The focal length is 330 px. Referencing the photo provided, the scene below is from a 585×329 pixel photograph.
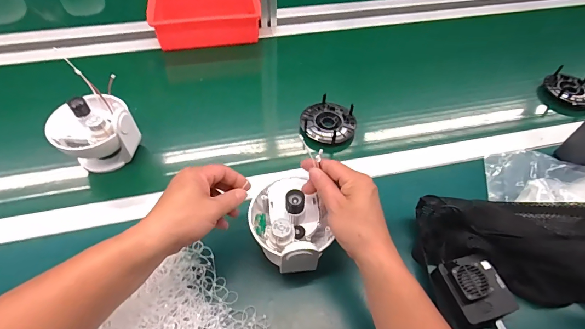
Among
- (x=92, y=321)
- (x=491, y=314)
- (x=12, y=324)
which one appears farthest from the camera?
(x=491, y=314)

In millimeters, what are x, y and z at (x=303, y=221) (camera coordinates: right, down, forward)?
(14, 73, 430)

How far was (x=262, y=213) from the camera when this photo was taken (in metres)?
0.448

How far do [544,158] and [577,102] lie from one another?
191mm

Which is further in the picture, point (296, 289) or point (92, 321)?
point (296, 289)

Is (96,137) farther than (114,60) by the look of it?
No

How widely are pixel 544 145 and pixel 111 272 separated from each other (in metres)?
0.676

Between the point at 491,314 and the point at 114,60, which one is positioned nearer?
the point at 491,314

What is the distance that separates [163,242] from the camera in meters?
0.330

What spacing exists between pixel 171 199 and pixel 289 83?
2.220ft

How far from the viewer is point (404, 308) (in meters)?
0.322

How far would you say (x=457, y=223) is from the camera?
0.445 metres

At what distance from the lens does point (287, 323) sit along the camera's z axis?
418 millimetres

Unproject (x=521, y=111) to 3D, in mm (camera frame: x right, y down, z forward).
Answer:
(475, -111, 688)

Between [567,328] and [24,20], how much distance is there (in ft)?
4.922

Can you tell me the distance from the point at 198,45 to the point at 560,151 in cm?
73.1

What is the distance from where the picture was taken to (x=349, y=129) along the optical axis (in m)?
0.601

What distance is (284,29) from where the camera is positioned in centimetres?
83.2

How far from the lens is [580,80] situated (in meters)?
0.665

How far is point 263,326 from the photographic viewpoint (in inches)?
16.16

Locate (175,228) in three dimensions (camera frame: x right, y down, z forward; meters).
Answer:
(-0.119, 0.065, 0.336)

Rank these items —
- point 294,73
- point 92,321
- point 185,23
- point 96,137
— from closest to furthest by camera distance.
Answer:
point 92,321
point 96,137
point 185,23
point 294,73

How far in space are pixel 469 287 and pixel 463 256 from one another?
1.75 inches
